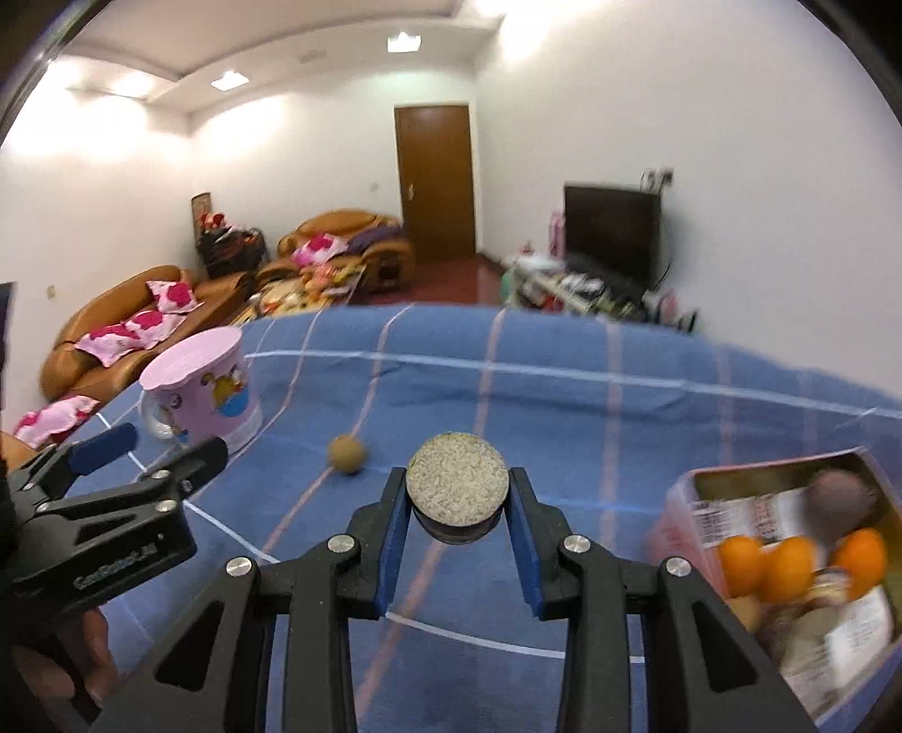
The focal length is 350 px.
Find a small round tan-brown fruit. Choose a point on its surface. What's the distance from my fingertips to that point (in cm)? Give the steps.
Where the fingertips would meet: at (457, 484), depth ≈ 12.9 cm
Small round tan-brown fruit: at (345, 453), depth ≈ 21.2 cm
Forward = object depth − fingertip depth = 21.2 − 12.9 = 8.3 cm
Right of the fingertips ≈ -7.1 cm
Down from the fingertips ≈ 0.5 cm
Total distance = √(forward² + right² + down²) = √(8.3² + (-7.1)² + 0.5²) = 10.9 cm
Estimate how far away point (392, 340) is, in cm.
27.6
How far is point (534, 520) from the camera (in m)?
0.085
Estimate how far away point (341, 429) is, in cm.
25.3
